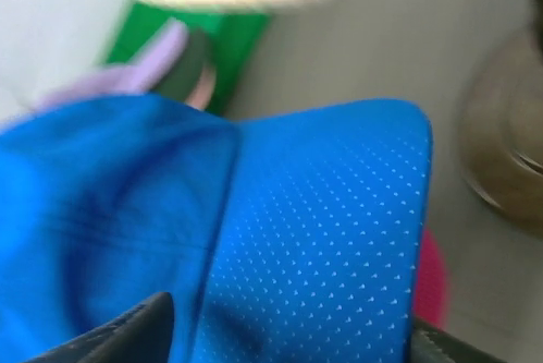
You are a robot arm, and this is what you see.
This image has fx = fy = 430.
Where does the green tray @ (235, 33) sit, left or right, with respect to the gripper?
I'm going with left.
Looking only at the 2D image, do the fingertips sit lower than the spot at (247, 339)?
No.
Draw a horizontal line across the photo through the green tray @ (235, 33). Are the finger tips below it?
Yes.
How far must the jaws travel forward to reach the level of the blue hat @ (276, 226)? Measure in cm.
Approximately 1.4 centimetres.
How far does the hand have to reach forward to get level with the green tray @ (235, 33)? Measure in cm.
It's 38.1 centimetres.
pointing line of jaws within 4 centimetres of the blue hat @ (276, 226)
Yes
